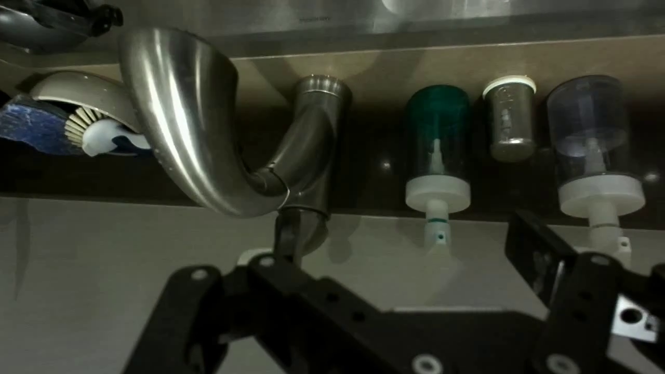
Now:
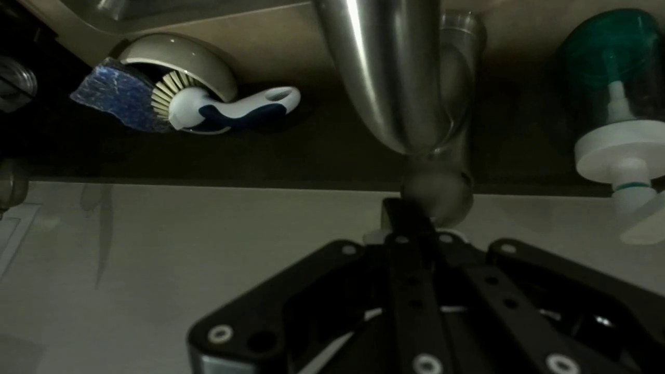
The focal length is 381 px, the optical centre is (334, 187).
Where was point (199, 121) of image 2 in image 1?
[112, 148]
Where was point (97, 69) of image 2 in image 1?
[9, 107]
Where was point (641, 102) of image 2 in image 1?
[449, 155]
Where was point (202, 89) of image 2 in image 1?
[115, 121]
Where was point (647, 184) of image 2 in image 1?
[445, 219]
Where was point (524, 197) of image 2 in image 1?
[386, 217]
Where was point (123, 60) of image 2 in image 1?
[35, 97]
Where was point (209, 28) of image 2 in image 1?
[118, 71]
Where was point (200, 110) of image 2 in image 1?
[113, 139]
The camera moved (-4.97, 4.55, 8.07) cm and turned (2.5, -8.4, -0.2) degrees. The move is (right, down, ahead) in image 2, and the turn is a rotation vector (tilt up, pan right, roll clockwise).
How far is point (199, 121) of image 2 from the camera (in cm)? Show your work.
Match in image 1: (112, 148)
Lens distortion: small
Without the rotation = (112, 148) rotated by (-2.5, 8.4, 0.2) degrees = (182, 166)
Disparity in y = 166 - 121 = 45 px
Pixels from centre = 166 - 187 = -21 px
Depth = (focal length × move down - pixels from centre × move ahead) / disparity = (381 × 4.55 - (-21) × 8.07) / 45 = (1733.55 - (-169.47)) / 45 = 1903.02 / 45 = 42.3 cm
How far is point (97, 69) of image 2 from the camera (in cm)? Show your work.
Match in image 1: (9, 107)
Lens distortion: small
Without the rotation = (9, 107) rotated by (-2.5, 8.4, 0.2) degrees = (97, 131)
Disparity in y = 131 - 69 = 62 px
Pixels from centre = 131 - 187 = -56 px
Depth = (focal length × move down - pixels from centre × move ahead) / disparity = (381 × 4.55 - (-56) × 8.07) / 62 = (1733.55 - (-451.92)) / 62 = 2185.47 / 62 = 35.2 cm
